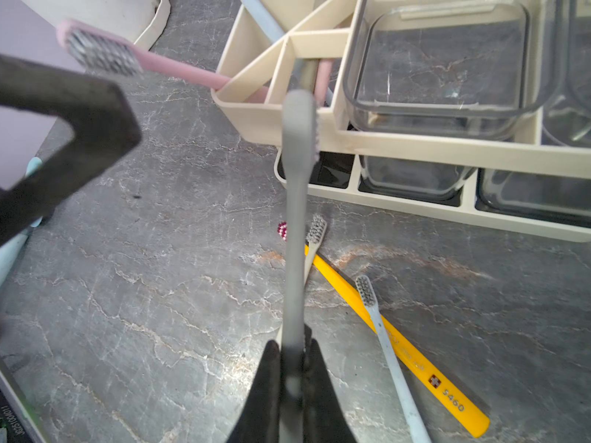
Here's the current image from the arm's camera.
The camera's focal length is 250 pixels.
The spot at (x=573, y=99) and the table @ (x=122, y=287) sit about 35.1 cm from each other.
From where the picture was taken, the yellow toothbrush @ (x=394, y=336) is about 17.6 cm away.
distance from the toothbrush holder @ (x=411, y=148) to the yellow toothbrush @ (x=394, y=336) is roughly 12.3 cm
